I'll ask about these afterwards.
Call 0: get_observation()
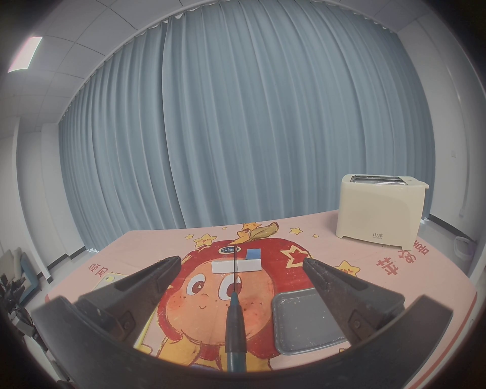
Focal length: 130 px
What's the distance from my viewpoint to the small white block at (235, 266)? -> Roughly 27.6 cm.
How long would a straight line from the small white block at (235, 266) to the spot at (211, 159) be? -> They're about 87.2 cm apart.
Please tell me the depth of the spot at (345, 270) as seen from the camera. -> Somewhere near 20.6 cm.
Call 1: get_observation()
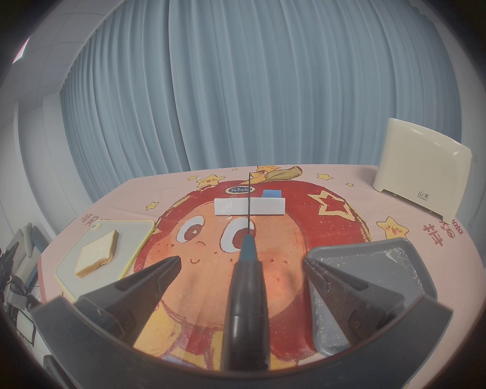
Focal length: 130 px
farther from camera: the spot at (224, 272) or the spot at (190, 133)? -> It would be the spot at (190, 133).
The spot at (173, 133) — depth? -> It's roughly 87.1 cm from the lens.
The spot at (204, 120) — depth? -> Close to 81.6 cm.
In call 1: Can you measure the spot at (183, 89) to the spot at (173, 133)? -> It's about 32.9 cm.
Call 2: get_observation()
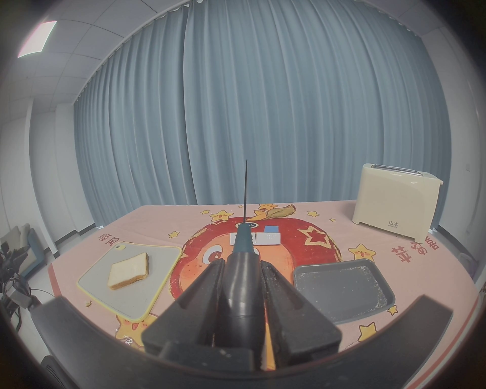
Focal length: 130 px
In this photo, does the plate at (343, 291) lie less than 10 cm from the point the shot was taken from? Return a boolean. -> false
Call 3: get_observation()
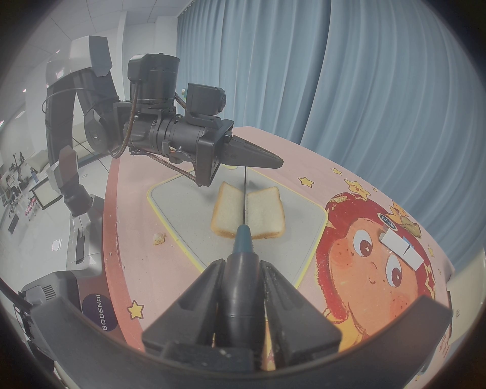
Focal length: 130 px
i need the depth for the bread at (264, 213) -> Maybe 17.4 cm.
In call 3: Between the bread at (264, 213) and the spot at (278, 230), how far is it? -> Roughly 3.1 cm.
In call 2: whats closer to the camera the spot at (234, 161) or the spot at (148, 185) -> It looks like the spot at (234, 161) is nearer.
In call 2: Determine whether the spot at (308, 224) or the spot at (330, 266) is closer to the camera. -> The spot at (330, 266), by the look of it.
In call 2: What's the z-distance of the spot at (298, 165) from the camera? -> The depth is 89.4 cm.
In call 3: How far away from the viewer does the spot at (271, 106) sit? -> About 97.8 cm.
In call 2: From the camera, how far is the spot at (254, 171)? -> 99.0 cm from the camera.
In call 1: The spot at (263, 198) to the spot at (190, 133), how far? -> Approximately 88.6 cm.
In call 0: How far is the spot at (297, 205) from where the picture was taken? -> The camera is 98.9 cm from the spot at (297, 205).
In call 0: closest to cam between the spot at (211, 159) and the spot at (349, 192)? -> Closer: the spot at (349, 192)
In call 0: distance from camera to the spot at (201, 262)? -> Its depth is about 32.9 cm.
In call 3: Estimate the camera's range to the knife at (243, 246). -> Approximately 7.4 cm.
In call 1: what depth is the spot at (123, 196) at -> I'd estimate 37.0 cm.
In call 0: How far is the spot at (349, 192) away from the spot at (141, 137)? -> Looks like 141.4 cm.
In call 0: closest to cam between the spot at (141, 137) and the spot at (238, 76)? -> The spot at (238, 76).
